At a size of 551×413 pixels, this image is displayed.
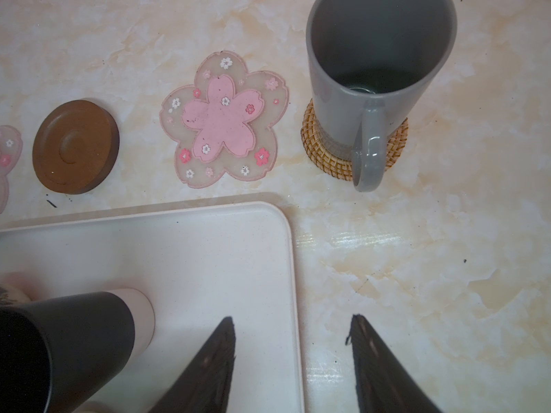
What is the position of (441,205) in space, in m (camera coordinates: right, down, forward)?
(0.160, -0.001, 0.211)

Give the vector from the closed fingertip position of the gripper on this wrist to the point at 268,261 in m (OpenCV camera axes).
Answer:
(-0.012, 0.004, 0.142)

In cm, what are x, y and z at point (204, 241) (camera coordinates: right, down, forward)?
(-7.5, 3.4, 25.5)

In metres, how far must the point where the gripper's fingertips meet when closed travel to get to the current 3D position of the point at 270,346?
0.155

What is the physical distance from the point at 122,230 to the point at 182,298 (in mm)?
103

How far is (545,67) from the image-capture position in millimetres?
203

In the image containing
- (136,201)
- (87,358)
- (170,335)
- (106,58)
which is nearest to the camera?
(87,358)

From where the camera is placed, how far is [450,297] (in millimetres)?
202

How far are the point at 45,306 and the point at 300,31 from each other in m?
0.331

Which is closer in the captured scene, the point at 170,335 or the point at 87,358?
the point at 87,358

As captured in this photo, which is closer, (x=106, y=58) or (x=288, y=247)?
(x=288, y=247)

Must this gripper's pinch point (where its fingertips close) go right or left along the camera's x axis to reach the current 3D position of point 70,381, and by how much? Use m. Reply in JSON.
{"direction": "left", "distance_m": 0.140}

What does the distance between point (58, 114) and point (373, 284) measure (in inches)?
16.28

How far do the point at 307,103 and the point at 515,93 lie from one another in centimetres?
20.5

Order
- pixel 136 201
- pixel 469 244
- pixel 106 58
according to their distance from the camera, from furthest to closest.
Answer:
pixel 106 58 > pixel 136 201 > pixel 469 244

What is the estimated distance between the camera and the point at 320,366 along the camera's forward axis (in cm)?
21.9

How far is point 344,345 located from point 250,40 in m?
0.326

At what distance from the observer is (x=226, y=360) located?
87mm

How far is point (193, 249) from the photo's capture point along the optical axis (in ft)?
0.842

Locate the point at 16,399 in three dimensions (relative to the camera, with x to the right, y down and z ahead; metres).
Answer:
(-0.195, 0.136, 0.196)

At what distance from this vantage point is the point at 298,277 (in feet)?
0.762

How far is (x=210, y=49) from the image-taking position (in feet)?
0.927

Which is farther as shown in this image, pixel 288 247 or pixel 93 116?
pixel 93 116

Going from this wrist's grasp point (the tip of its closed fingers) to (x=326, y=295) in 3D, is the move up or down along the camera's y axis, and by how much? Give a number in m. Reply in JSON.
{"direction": "down", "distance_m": 0.034}

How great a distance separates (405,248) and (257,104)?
0.210 meters

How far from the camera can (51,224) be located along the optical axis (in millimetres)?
287

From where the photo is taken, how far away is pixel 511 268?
0.193 meters
